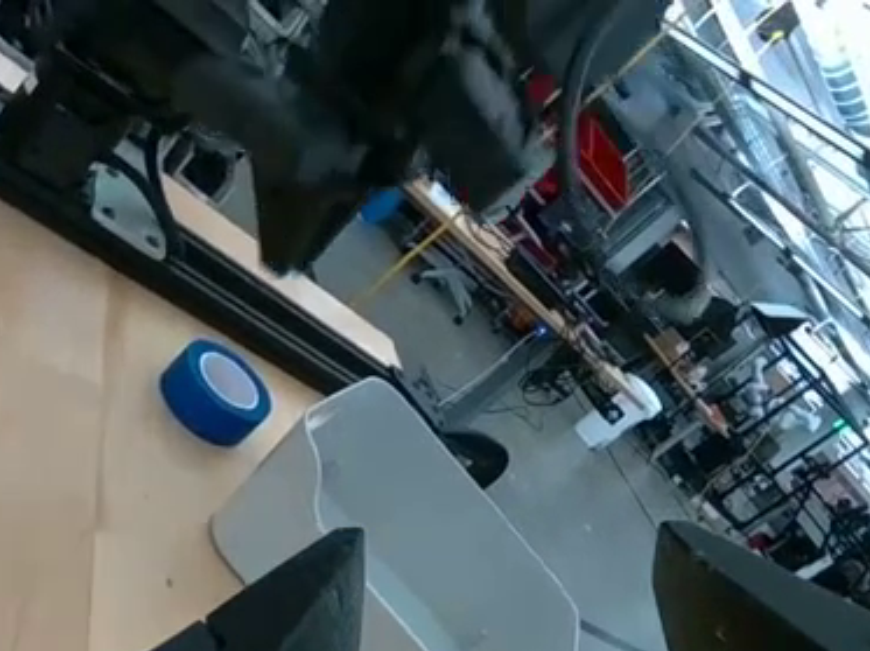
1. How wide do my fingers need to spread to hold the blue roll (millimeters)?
57 millimetres.
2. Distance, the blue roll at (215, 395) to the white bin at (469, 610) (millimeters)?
210 millimetres.
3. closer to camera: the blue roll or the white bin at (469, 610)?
The blue roll.
